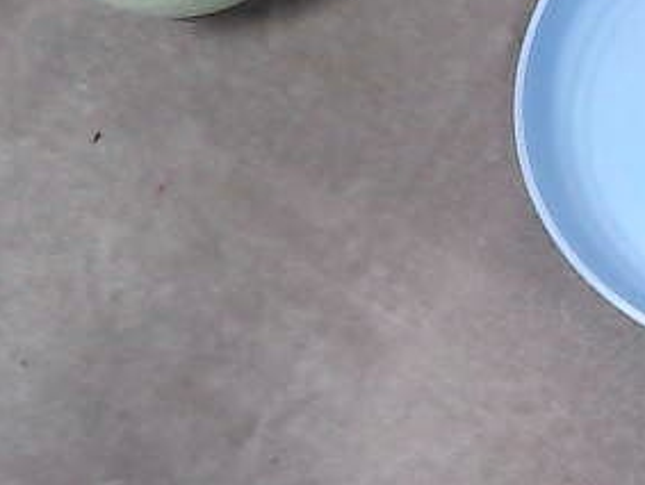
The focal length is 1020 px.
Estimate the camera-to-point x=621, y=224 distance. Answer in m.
0.341 metres

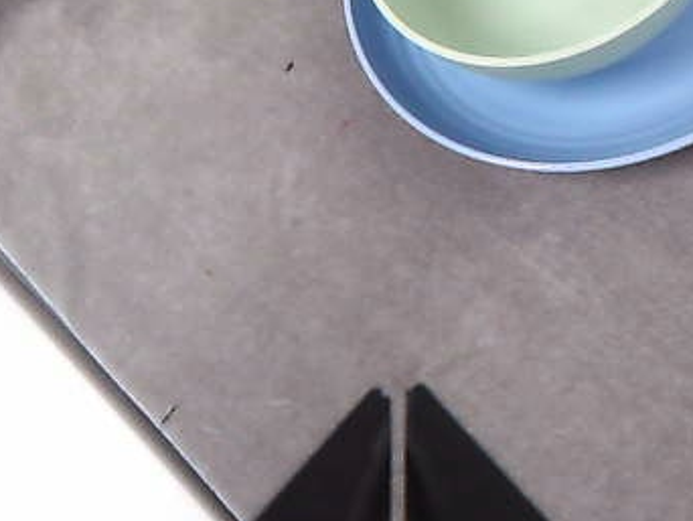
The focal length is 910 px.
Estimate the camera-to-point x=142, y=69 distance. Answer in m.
0.443 metres

